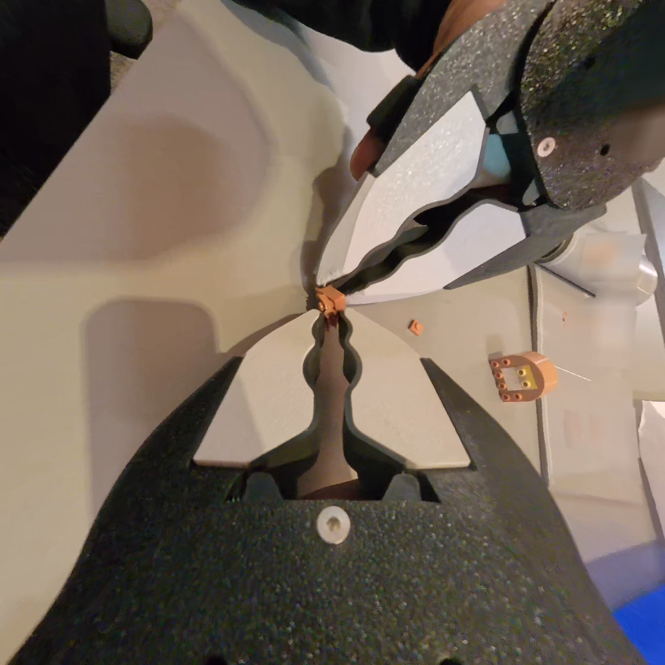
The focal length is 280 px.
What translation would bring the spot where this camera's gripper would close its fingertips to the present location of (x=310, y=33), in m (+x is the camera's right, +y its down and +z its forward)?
(-0.017, -0.218, 0.069)

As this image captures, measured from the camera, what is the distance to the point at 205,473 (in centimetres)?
6.1

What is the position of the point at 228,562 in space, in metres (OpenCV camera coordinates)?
(-0.017, 0.037, 0.045)

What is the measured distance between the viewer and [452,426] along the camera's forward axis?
0.239 ft

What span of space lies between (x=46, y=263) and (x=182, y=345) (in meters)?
0.061

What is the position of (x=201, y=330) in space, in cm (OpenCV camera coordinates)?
(-6.2, -0.1, 13.2)

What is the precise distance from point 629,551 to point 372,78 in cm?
43.1

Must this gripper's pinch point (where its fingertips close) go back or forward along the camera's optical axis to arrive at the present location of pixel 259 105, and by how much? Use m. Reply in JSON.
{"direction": "forward", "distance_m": 0.033}

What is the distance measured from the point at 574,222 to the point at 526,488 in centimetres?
12.1

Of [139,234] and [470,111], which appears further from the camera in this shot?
[139,234]

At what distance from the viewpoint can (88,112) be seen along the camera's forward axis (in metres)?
0.142

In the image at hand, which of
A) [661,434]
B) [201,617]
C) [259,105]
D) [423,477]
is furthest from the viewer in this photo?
[661,434]

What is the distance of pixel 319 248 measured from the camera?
0.557 feet

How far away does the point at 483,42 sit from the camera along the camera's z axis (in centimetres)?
8.9

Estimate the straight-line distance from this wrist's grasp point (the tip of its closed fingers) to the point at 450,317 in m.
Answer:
0.103

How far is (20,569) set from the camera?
0.091 metres

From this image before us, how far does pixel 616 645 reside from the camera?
4.1 centimetres

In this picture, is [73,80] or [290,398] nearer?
[290,398]

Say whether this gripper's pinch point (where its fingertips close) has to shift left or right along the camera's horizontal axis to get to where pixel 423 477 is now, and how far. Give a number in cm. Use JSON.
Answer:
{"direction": "right", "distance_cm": 2.0}

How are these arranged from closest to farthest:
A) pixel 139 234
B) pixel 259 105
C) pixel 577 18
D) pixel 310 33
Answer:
pixel 577 18, pixel 139 234, pixel 259 105, pixel 310 33

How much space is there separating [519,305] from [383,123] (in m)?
0.194

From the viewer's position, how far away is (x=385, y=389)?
8.3cm

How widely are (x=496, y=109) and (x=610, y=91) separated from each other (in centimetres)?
3.4

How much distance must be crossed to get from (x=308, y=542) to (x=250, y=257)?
0.134 metres

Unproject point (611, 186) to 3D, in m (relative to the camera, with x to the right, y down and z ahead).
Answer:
(0.111, -0.058, 0.111)

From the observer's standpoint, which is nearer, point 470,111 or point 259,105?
point 470,111

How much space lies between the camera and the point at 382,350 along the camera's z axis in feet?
0.324
